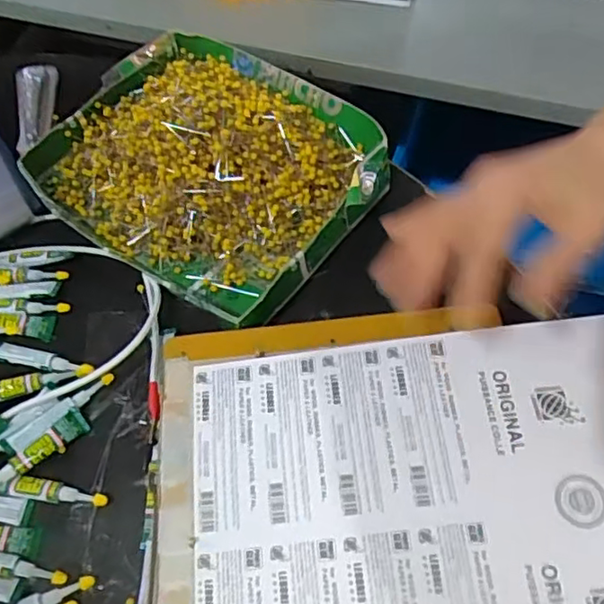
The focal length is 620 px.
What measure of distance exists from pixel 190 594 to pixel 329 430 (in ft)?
0.395

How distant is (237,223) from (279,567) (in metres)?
0.261

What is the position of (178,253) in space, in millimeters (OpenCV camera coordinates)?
(-98, -39, 493)

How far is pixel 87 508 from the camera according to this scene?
41.3cm

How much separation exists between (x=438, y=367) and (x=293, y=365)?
0.304 ft

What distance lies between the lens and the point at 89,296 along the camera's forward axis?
494 millimetres

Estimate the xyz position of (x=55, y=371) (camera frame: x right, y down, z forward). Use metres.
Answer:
(-0.182, 0.051, 0.457)

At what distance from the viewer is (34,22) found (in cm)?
69.9

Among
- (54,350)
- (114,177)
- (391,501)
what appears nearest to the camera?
(391,501)

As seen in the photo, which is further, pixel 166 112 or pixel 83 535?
pixel 166 112

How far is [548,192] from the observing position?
0.336m

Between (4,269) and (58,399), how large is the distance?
130mm

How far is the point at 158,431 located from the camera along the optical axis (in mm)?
406

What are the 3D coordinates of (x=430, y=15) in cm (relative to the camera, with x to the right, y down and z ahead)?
(12.6, -28.2, 61.1)

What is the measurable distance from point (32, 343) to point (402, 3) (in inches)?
18.57

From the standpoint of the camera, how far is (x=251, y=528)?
0.358 meters

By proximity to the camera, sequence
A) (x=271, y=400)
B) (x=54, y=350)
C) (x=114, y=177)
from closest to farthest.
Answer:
(x=271, y=400) < (x=54, y=350) < (x=114, y=177)

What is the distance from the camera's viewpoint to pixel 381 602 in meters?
0.334

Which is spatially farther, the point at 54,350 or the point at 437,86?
the point at 437,86

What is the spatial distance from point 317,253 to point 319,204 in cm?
4.3

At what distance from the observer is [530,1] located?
24.35 inches

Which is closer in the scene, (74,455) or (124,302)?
(74,455)

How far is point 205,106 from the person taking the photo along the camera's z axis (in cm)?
51.5
